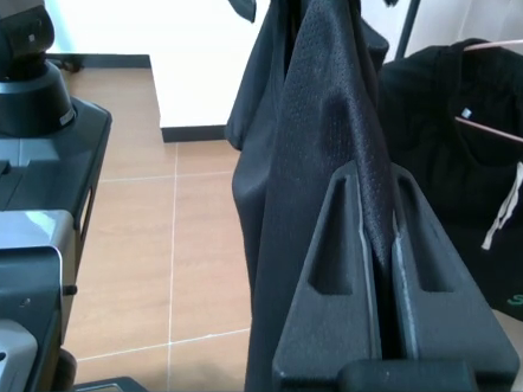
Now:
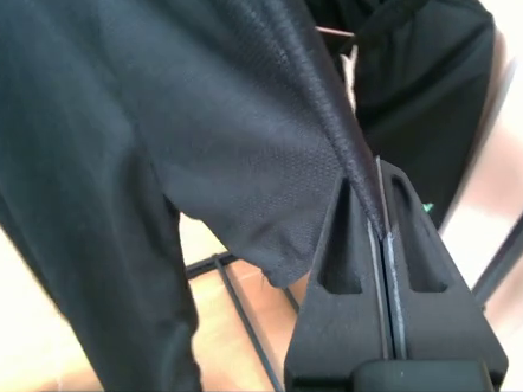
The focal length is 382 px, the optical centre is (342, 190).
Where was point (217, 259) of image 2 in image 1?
hidden
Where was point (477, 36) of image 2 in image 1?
out of view
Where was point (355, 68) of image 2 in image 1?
out of view
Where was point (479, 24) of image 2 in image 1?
out of view
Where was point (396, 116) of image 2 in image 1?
out of view
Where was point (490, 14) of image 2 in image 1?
out of view
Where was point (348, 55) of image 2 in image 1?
out of view
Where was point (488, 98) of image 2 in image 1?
out of view
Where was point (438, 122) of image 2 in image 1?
out of view
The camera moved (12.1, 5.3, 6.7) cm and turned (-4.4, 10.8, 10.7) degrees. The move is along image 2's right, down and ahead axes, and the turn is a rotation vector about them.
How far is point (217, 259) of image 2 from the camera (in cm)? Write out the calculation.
Same point in image 1: hidden, so can't triangulate
Depth by eye ≈ 128.3 cm
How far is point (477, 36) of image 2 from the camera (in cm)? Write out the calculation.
Same point in image 1: out of view, so can't triangulate
Depth by eye ≈ 45.7 cm
